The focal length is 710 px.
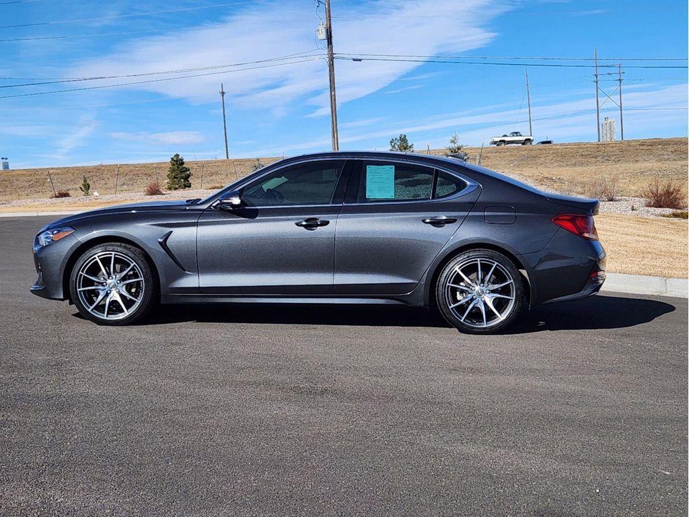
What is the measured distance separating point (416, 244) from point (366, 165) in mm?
924

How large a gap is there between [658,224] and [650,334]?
11.7 meters

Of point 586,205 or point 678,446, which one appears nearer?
point 678,446

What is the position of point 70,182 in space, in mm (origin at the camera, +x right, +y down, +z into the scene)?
(-29248, -8166, 75625)

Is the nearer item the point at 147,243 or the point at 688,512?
the point at 688,512

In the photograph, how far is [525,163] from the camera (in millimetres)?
67750

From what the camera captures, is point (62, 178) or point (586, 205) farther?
point (62, 178)

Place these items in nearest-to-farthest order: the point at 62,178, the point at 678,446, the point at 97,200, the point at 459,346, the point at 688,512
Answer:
1. the point at 688,512
2. the point at 678,446
3. the point at 459,346
4. the point at 97,200
5. the point at 62,178

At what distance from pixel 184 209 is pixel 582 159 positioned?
6820cm

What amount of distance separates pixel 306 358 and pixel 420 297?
143 centimetres

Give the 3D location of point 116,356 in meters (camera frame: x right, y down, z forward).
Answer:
(-1.75, 0.75, 5.42)

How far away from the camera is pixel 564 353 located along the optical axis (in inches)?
226

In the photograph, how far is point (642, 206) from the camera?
22.5 metres

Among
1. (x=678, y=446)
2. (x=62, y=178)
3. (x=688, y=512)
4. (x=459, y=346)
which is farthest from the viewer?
(x=62, y=178)

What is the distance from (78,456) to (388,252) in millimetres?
3497

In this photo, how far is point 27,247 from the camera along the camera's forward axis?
13.7m

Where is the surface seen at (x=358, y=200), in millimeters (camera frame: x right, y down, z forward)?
(134, -532, 6539)

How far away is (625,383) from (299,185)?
3309 mm

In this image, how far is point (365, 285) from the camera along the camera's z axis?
638cm

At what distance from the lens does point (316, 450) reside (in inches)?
143

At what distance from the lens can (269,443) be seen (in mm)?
3691

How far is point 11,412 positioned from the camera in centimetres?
409

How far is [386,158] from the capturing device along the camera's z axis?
263 inches
